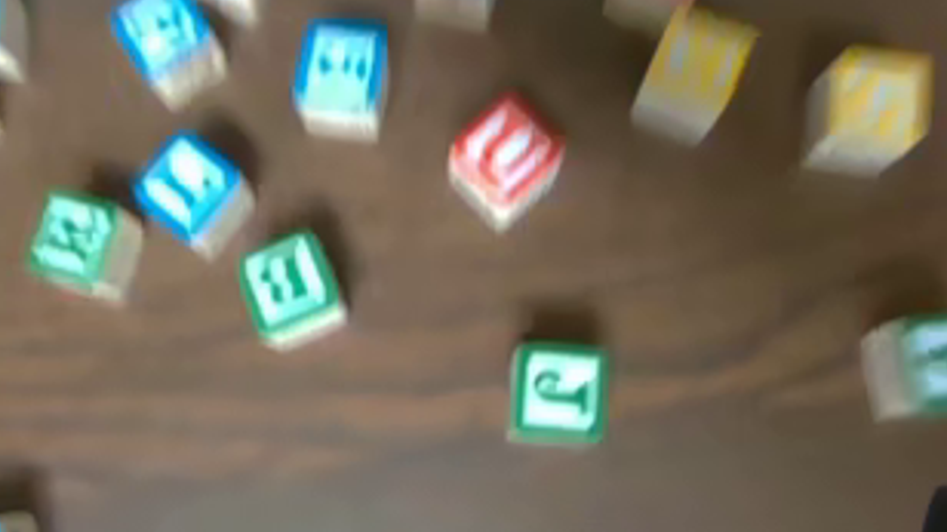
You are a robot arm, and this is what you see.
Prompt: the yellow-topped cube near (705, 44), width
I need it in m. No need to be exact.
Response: 0.03m

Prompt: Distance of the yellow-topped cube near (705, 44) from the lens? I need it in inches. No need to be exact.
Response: 14in

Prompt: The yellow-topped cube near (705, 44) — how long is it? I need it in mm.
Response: 47mm

